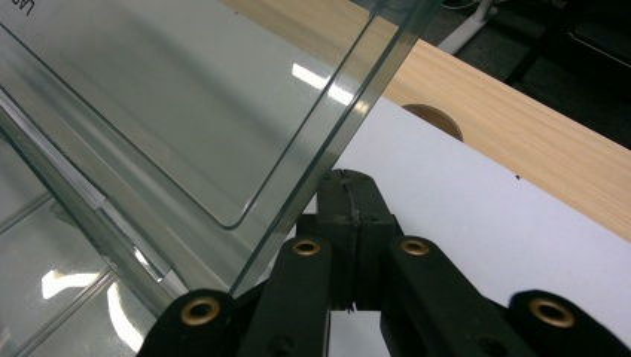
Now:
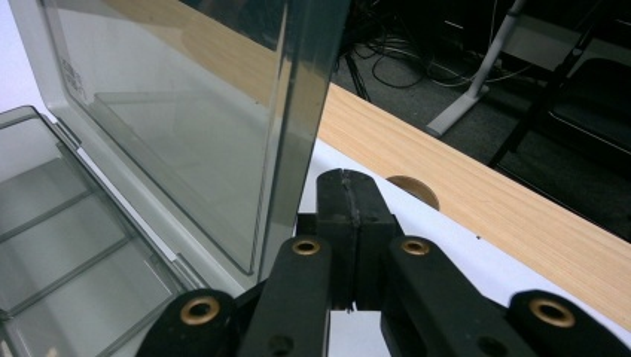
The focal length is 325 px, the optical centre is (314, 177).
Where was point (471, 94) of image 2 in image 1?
[477, 17]
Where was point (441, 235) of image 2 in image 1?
[473, 176]
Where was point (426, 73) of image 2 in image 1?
out of view
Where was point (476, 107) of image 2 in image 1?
[482, 33]
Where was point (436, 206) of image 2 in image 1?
[461, 139]
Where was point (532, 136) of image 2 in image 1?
[539, 63]
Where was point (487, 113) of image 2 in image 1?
[493, 39]
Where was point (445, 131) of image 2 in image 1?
hidden
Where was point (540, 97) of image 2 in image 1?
[560, 16]
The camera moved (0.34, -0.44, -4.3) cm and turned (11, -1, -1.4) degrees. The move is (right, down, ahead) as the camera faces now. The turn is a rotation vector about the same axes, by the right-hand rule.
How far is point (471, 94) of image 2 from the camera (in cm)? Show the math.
Match in image 1: (477, 17)
Lens distortion: small
Corrected for the turn = (477, 17) rotated by (-11, 1, 1.4) degrees = (475, 91)
Parallax in x = 475 - 471 = 4 px, too small to triangulate
Depth by eye ≈ 142.2 cm
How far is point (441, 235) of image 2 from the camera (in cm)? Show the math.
Match in image 1: (473, 176)
Lens distortion: small
Corrected for the turn = (473, 176) rotated by (-11, 1, 1.4) degrees = (482, 244)
Parallax in x = 482 - 441 = 41 px
Pixels from centre = 482 - 314 = 168 px
Depth = (focal length · move right - pixels from centre · move ahead) / parallax = (325 · 0.34 - 168 · (-4.3)) / 41 = (110.5 - (-722.4)) / 41 = 832.9 / 41 = 20.3 cm
